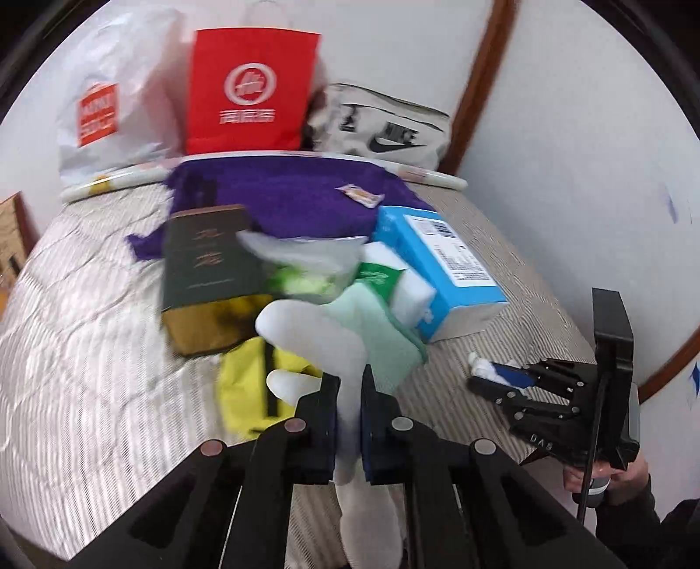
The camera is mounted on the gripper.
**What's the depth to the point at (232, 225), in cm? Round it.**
20 centimeters

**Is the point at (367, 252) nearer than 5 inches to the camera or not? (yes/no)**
no

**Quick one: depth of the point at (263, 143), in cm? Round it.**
44 centimeters

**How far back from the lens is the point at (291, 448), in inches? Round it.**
3 inches

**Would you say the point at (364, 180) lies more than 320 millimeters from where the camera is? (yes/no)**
yes

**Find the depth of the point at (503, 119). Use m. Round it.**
0.52 meters

